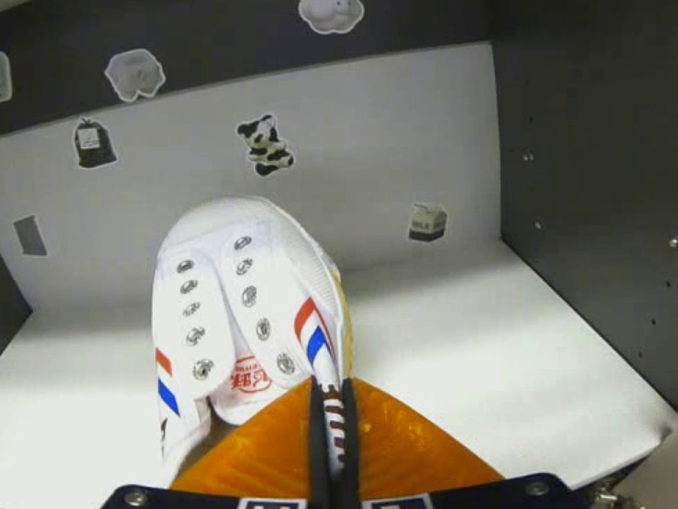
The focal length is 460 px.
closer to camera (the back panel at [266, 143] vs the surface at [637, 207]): The surface at [637, 207].
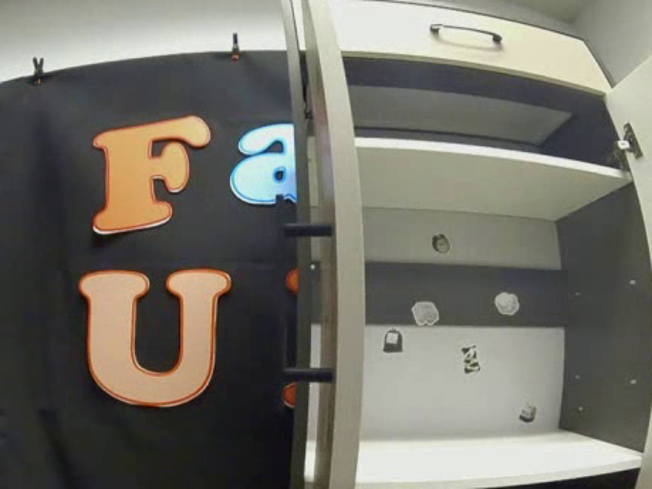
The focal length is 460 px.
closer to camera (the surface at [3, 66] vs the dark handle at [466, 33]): The dark handle at [466, 33].
